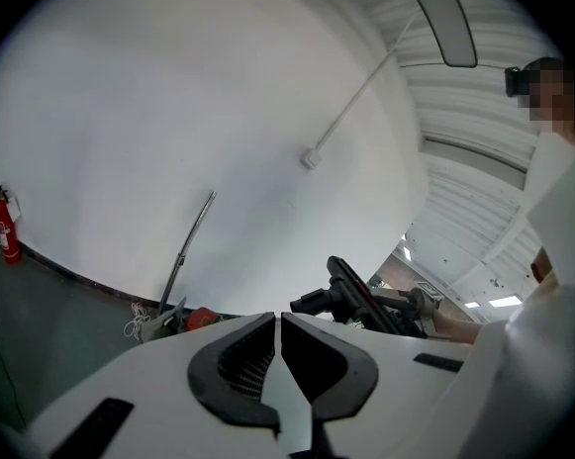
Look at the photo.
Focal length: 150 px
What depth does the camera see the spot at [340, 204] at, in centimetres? Looks like 106.7 cm.
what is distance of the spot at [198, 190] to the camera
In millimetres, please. Roughly 623 mm from the viewpoint.
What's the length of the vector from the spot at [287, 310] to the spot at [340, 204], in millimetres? 1133 mm or so.
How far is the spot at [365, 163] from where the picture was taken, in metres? 1.002 m, roughly.
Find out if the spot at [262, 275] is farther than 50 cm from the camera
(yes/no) Yes.
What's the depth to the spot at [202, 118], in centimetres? Somewhere near 49.9 cm.
